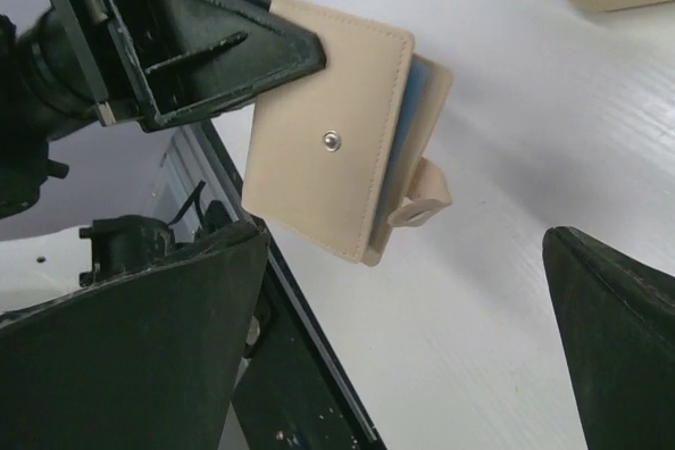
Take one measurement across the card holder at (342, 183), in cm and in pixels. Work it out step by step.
True size ≈ 10.1 cm
Edges: (336, 254), (374, 21)
Size in the image = sqrt((374 - 336)^2 + (254 - 21)^2) = 236 px
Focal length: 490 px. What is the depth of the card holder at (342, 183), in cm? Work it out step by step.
Distance from the camera = focal length * true size / size in the image = 490 * 10.1 / 236 = 21.0 cm
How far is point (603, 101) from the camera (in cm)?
30.1
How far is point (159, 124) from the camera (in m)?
0.220
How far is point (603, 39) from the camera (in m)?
0.307
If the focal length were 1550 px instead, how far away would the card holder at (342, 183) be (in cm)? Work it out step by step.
Distance from the camera = focal length * true size / size in the image = 1550 * 10.1 / 236 = 66.3 cm
